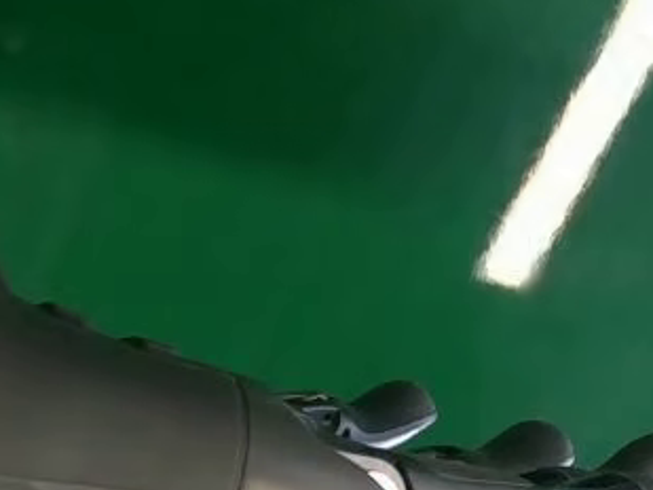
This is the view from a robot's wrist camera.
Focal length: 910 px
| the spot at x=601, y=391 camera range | 0.29 metres. |
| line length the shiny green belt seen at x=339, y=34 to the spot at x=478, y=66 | 0.04 metres. |
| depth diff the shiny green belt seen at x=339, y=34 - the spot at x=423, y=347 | -0.05 metres. |
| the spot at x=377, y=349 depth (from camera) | 0.27 metres. |
